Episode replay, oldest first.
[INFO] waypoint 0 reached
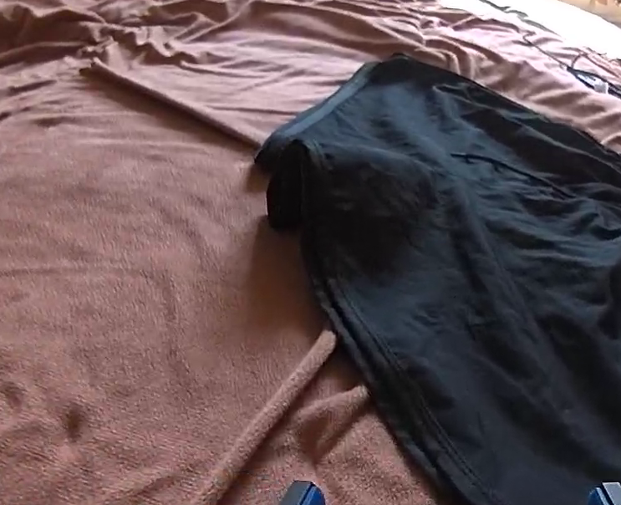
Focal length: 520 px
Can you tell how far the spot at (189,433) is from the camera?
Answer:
18.1 cm
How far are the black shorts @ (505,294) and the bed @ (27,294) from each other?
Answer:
23.8 cm
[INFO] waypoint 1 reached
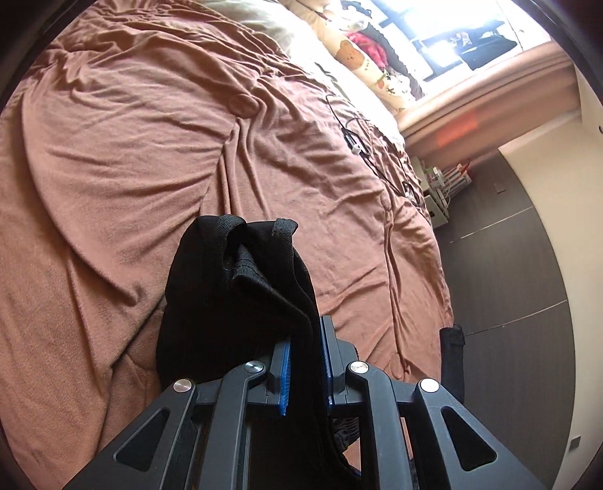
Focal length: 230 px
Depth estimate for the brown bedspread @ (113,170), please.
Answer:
16.2 cm
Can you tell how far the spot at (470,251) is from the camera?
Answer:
132.8 cm
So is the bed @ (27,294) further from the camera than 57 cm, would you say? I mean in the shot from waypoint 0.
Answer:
nope
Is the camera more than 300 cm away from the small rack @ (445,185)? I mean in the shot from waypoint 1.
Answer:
nope
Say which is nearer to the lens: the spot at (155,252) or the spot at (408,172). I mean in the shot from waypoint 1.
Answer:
the spot at (155,252)
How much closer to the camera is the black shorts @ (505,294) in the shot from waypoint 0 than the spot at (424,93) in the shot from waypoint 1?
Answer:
91.4 cm
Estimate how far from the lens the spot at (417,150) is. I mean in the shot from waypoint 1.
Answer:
137.2 cm
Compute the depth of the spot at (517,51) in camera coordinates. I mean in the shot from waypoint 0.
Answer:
73.1 cm
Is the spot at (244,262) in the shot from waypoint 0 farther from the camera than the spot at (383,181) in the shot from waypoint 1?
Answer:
nope
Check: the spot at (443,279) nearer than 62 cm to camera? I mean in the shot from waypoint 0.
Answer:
yep
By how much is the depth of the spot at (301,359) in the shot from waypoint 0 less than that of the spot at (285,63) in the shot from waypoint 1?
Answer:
26.2 cm
